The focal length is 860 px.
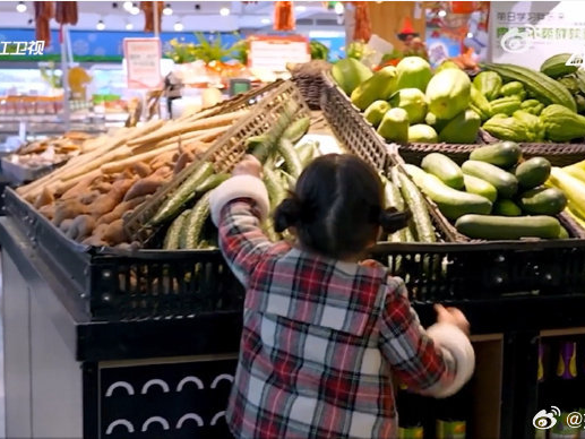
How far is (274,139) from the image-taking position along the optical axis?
2.36 metres

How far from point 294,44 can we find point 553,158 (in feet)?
6.75

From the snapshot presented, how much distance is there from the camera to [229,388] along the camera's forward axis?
6.41ft

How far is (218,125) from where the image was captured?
271 cm

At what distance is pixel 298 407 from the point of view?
163 cm

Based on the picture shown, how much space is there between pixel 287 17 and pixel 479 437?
5249 millimetres

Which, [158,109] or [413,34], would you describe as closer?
[158,109]

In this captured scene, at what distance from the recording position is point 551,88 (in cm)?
281

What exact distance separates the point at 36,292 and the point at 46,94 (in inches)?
259

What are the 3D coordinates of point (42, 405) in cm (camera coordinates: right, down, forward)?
(-74, 55, 254)

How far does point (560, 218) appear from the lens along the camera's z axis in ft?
7.39

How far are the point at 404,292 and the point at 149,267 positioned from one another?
532mm

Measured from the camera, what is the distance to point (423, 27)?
8664 millimetres

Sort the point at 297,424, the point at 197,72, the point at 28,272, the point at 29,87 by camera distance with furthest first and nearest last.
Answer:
1. the point at 29,87
2. the point at 197,72
3. the point at 28,272
4. the point at 297,424

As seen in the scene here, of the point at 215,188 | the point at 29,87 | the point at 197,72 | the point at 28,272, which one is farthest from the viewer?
the point at 29,87

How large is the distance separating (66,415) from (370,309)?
906 millimetres

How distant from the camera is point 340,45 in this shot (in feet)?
50.5

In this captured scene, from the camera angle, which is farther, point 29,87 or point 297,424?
point 29,87

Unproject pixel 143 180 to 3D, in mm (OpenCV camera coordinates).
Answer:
(-389, -102, 2246)

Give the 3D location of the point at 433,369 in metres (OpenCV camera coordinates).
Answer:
(0.27, 0.29, 1.66)

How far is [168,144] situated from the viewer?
271cm

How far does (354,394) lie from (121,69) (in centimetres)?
954

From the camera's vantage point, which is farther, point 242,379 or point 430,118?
point 430,118
